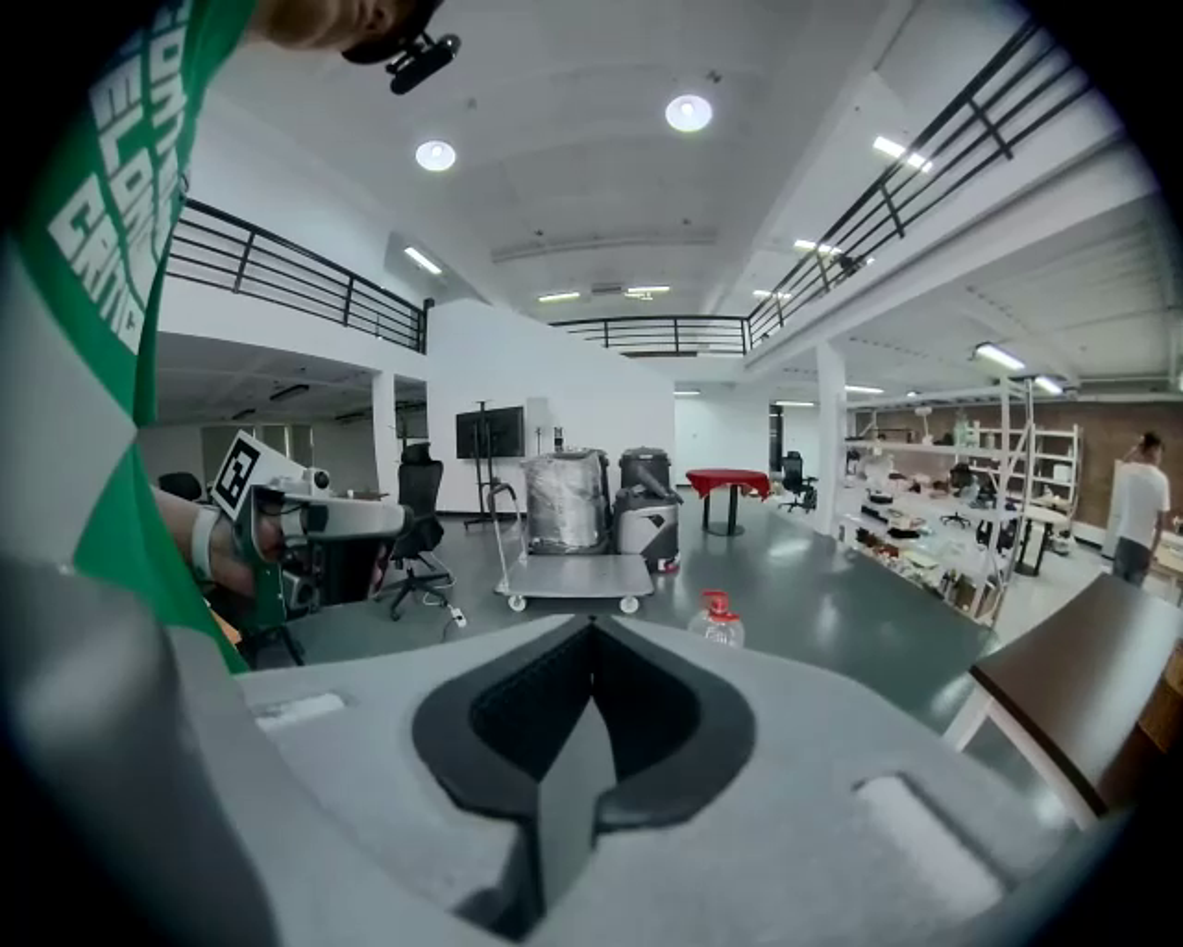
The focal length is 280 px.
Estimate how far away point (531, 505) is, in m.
2.519
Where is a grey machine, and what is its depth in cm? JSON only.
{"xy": [647, 502], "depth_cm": 234.6}
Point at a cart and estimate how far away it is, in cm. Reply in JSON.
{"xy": [621, 578], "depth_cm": 197.3}
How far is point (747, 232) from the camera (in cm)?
394.4
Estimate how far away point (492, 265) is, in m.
6.161
